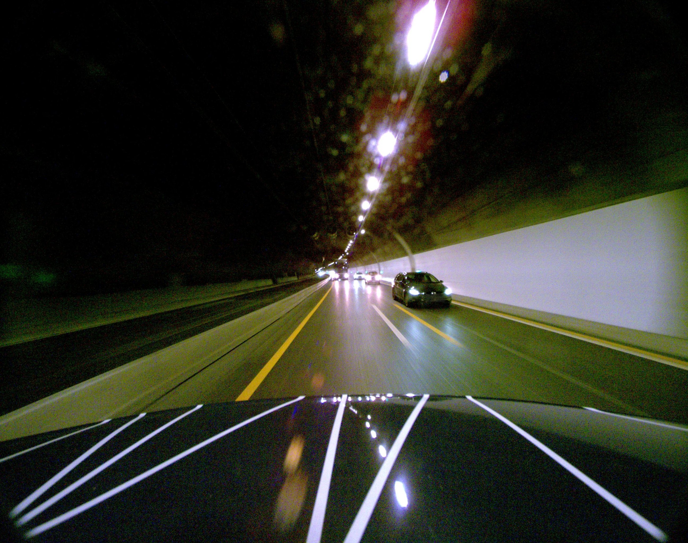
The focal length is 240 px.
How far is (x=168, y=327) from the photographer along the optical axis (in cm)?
808

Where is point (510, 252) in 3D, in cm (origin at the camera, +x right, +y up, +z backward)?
(682, 88, -1001)

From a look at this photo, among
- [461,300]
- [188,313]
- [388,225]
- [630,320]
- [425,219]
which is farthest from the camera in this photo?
[388,225]

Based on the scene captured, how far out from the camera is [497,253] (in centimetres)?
1080

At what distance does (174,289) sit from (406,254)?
20.2 meters

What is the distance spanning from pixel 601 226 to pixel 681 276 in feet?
6.26

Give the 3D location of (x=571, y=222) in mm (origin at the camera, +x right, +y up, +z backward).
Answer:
(6637, 1529, -7105)

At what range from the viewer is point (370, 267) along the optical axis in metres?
56.2

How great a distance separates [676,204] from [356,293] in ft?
47.9

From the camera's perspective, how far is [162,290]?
13.0 meters

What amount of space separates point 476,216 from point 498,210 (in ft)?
5.03

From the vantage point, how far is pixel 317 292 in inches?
789

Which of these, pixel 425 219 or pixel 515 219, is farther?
pixel 425 219

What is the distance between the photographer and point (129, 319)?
9.41 meters

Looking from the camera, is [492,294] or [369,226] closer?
[492,294]

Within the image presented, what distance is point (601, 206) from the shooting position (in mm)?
6180

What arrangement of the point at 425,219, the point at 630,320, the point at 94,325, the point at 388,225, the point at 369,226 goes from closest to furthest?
the point at 630,320
the point at 94,325
the point at 425,219
the point at 388,225
the point at 369,226

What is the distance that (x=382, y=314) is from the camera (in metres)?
9.03

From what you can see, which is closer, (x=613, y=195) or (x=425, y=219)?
(x=613, y=195)

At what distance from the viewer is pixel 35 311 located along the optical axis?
7.65 metres

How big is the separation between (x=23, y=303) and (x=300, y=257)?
144 ft

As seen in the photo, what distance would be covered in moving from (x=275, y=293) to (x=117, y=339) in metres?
13.3

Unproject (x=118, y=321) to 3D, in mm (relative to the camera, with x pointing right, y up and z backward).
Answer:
(-8456, -1767, -9007)
